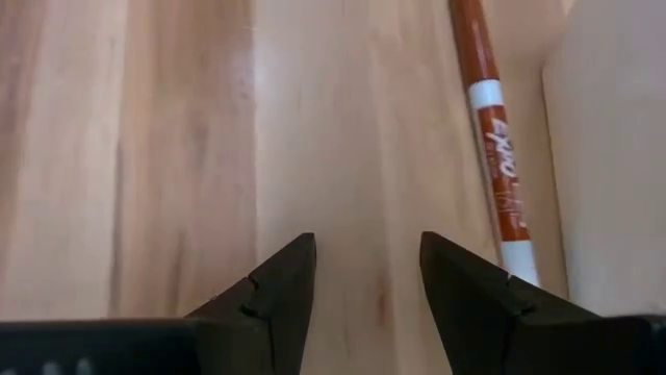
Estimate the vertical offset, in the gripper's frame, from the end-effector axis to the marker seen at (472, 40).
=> 63 mm up.
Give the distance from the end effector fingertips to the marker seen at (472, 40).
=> 85 mm.
